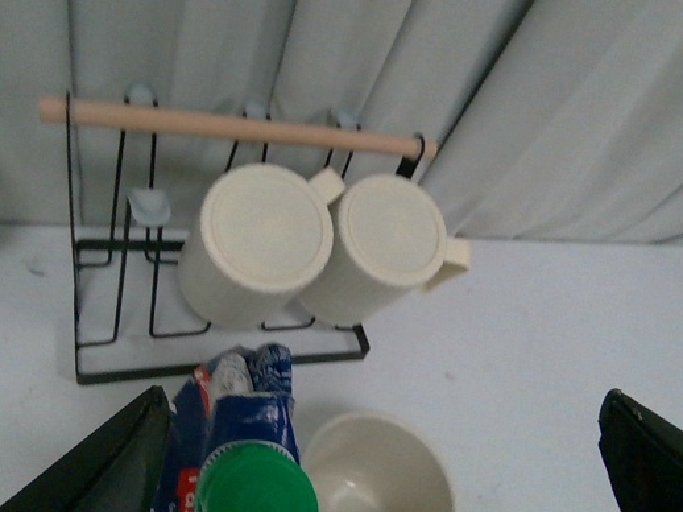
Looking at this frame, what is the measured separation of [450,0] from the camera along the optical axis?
0.356m

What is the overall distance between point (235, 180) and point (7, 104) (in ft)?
0.529

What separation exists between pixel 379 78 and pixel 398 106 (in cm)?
2.9

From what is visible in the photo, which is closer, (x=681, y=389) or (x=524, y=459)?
(x=524, y=459)

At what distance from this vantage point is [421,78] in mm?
395

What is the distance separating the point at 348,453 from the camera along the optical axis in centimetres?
33.5

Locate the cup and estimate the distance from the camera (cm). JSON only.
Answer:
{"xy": [381, 492], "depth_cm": 34.8}

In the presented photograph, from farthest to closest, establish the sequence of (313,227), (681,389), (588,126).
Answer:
1. (681,389)
2. (588,126)
3. (313,227)

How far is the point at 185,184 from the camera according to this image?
0.405 m

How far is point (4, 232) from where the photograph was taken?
0.409m

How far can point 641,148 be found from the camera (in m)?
0.541

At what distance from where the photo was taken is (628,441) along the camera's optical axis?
89mm

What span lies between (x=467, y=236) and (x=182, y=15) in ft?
1.256

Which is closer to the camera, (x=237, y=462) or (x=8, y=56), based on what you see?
(x=237, y=462)

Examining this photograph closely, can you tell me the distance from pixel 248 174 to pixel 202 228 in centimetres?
4.1

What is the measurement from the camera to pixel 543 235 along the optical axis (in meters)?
0.635

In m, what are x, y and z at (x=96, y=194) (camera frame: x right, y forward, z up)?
(-0.191, 0.407, 0.048)

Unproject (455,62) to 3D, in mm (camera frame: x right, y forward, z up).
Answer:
(84, 396, 142)
